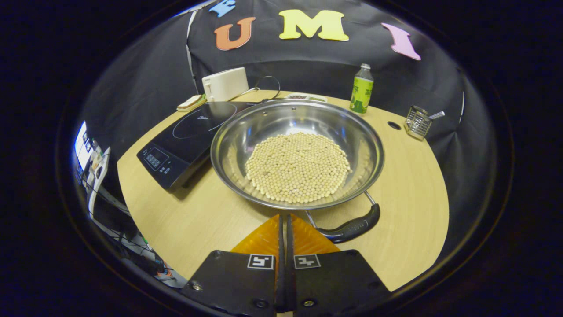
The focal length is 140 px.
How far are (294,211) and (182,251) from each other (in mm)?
198

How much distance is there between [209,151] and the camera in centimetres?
23.7

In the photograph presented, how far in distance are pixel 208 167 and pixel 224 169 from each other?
10.3cm

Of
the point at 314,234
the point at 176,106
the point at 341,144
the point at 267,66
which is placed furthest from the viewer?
the point at 176,106

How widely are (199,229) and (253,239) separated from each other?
135 mm

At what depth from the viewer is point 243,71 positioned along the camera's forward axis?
51.7 cm

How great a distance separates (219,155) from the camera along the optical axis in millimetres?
193

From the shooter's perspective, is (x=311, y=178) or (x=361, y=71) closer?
(x=311, y=178)

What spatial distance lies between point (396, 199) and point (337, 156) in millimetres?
146

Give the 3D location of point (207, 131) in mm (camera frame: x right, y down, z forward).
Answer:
(-164, -75, 270)

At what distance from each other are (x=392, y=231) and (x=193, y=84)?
1103mm

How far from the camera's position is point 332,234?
12.4 centimetres

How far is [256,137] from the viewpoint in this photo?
10.84 inches

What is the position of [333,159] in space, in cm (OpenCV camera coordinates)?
(8.9, -0.5, 24.0)

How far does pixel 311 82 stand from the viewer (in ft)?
1.91

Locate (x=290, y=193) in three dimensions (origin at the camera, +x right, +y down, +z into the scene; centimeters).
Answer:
(1.0, 5.1, 20.1)

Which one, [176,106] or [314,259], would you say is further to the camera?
[176,106]

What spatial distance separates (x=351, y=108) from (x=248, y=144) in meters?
0.35

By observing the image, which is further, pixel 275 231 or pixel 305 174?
pixel 305 174

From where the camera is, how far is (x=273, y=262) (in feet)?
0.20

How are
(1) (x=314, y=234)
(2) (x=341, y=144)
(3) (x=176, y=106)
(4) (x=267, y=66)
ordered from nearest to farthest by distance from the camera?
(1) (x=314, y=234) < (2) (x=341, y=144) < (4) (x=267, y=66) < (3) (x=176, y=106)

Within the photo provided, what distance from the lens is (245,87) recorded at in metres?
0.58

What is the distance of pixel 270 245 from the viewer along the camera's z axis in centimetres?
8.8
